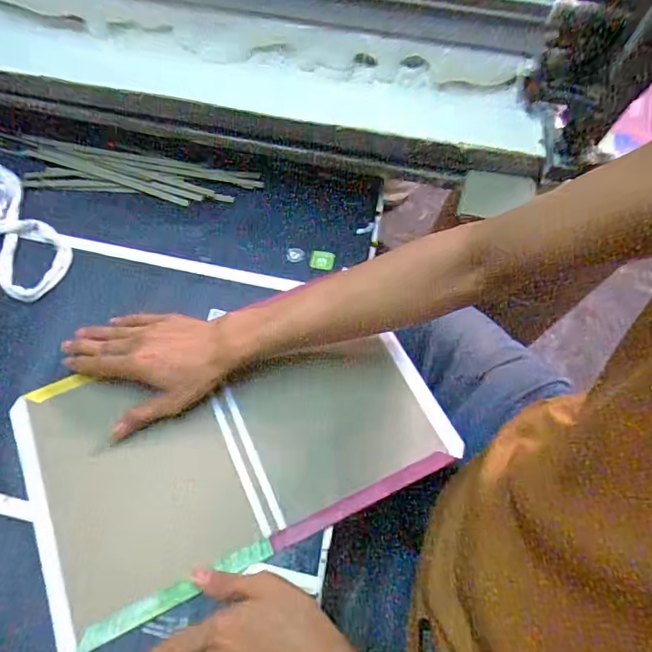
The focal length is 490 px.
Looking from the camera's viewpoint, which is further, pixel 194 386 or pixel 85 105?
pixel 85 105

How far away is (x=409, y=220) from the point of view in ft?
2.00

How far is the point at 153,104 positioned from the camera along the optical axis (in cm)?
54.4

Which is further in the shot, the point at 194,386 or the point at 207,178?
the point at 207,178

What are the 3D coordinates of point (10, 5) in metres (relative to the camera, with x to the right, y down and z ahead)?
(-0.408, -0.415, 0.566)

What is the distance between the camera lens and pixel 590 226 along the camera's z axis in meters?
0.39

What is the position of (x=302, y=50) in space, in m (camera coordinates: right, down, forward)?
(-0.029, -0.333, 0.563)

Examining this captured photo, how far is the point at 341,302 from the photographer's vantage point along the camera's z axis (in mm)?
452

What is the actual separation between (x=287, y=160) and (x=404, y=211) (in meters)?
0.16

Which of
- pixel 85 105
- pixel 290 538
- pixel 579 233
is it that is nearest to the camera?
pixel 579 233

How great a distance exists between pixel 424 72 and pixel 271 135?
7.66 inches

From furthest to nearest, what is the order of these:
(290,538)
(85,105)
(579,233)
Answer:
(85,105) → (290,538) → (579,233)

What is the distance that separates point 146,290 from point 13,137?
1.006 ft

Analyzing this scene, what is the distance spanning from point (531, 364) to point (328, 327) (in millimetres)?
292

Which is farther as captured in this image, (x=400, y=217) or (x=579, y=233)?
(x=400, y=217)

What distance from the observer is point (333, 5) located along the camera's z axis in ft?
1.69

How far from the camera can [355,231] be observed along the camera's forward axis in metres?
0.62

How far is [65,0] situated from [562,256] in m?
0.64

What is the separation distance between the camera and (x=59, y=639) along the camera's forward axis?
404mm

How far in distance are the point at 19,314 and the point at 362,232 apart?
0.41 metres

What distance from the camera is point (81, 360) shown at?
47.5 cm

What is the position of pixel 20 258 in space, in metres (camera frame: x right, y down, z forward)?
(-0.368, -0.082, 0.549)

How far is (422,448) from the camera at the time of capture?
19.55 inches
